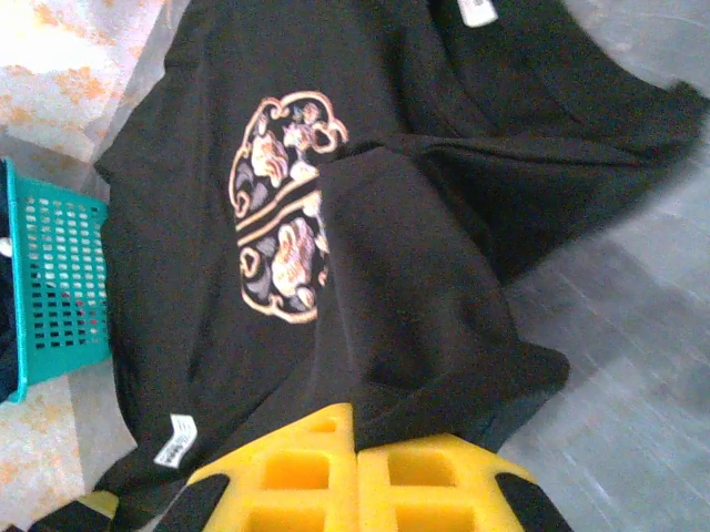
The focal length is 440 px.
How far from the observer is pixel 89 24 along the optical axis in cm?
44.8

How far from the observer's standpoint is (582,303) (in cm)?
16.9

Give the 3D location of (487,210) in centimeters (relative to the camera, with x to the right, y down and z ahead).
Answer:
(5.2, -2.1, 17.5)

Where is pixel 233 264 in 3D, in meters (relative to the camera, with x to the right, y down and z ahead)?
(-0.100, 0.001, 0.344)

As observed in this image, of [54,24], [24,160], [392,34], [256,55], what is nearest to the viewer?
[392,34]

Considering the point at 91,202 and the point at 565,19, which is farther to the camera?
the point at 91,202

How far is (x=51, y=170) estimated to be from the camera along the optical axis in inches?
23.64

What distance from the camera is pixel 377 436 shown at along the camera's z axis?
0.242ft

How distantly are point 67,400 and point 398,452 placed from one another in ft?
2.725

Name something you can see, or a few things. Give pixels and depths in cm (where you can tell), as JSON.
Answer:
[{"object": "emblem", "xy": [277, 222], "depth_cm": 29.8}, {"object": "cloth", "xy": [444, 333]}]

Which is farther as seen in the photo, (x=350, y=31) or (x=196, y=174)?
(x=196, y=174)

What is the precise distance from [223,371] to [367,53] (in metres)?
0.263

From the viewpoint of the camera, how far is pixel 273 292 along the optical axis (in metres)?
0.303

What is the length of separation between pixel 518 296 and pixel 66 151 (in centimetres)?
63.3

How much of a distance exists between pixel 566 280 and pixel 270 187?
0.207 m

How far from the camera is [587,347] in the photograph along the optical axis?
0.168 m

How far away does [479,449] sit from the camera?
71 mm

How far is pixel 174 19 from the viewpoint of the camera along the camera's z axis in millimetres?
415
